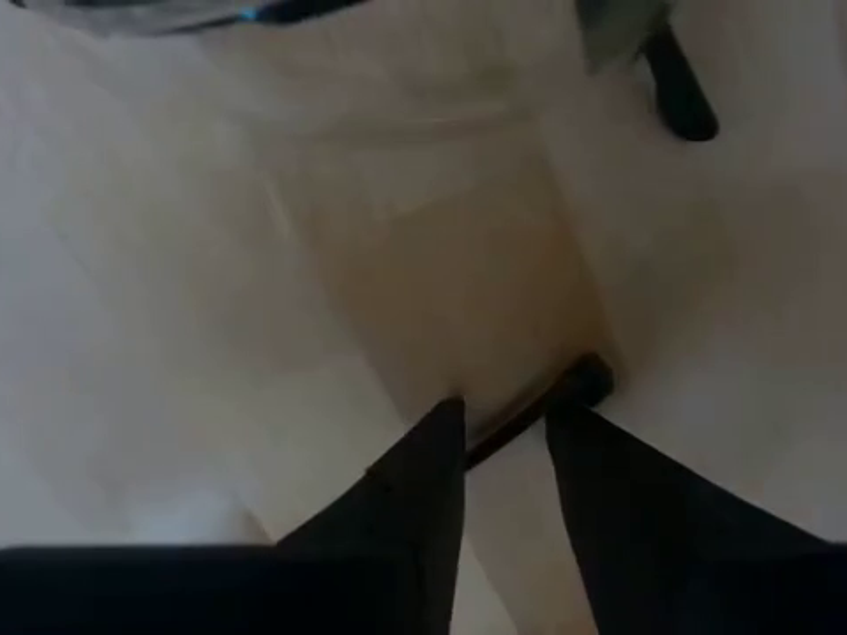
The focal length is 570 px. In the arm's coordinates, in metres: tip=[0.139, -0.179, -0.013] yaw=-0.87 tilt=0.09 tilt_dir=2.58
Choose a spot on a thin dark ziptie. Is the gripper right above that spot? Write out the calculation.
Thin dark ziptie: pixel (535, 401)
Where the gripper would land: (517, 422)
Offset right in the image ~ 0.003 m
Offset up in the image ~ 0.005 m
Image right, in the arm's axes = (cos(yaw), sin(yaw)) = (cos(-0.87), sin(-0.87)) = (0.645, -0.764)
Image up, in the arm's axes = (-sin(yaw), cos(yaw)) = (0.764, 0.645)
Move = offset right * image right + offset up * image up = 0.003 * (0.645, -0.764) + 0.005 * (0.764, 0.645) = (0.006, 0.001) m
Target = tip + move = (0.139, -0.179) + (0.006, 0.001) = (0.145, -0.178) m
Length of the move = sqrt(0.006**2 + 0.001**2) = 0.006 m
Lined up (within 0.02 m)? 0.006 < 0.02, so yes
